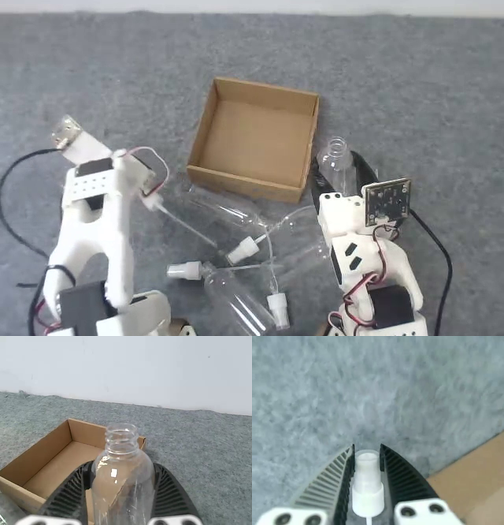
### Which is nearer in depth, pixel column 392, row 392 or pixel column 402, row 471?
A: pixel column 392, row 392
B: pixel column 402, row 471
B: pixel column 402, row 471

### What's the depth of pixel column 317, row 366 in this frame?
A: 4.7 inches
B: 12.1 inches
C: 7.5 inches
A: 4.7 inches

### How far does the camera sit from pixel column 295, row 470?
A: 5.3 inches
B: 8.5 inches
A: 5.3 inches

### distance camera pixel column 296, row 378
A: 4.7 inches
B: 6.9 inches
A: 4.7 inches

